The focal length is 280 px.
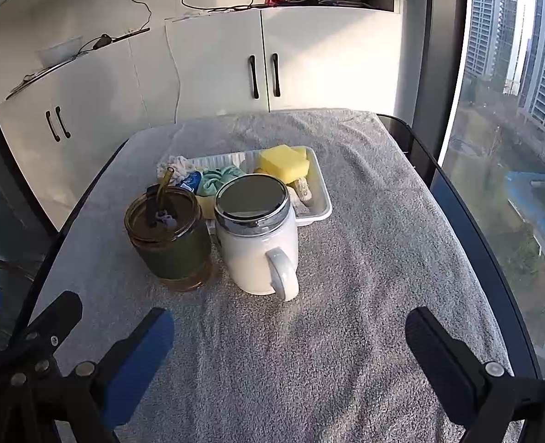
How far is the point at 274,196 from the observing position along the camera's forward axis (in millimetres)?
269

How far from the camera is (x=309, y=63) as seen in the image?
683 mm

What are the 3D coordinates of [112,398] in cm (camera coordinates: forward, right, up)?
(6.2, -4.9, -5.3)

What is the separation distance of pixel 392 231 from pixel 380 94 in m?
0.557

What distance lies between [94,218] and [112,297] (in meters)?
0.209

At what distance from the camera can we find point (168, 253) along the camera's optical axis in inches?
10.81

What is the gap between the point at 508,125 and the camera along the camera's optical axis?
60.2 cm

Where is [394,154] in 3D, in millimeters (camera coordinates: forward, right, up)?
(524, 246, 138)

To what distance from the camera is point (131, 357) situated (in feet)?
0.254

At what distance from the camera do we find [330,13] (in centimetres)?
58.1

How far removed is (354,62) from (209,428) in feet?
2.771

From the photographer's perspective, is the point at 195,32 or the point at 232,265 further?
the point at 195,32

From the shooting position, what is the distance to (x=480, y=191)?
0.827 meters

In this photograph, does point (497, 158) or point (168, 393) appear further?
point (497, 158)

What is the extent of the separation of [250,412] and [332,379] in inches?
3.50

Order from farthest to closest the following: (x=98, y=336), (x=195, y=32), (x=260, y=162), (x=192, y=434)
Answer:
(x=195, y=32) > (x=260, y=162) > (x=98, y=336) > (x=192, y=434)

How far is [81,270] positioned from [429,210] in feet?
1.866

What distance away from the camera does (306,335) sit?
0.926ft

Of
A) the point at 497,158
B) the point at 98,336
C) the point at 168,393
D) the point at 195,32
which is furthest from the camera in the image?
the point at 497,158

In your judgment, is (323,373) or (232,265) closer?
(323,373)

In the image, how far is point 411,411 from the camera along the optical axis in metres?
0.204

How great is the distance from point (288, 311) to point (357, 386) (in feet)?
0.371

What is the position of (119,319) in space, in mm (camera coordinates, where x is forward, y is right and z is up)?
(312, -201, -125)
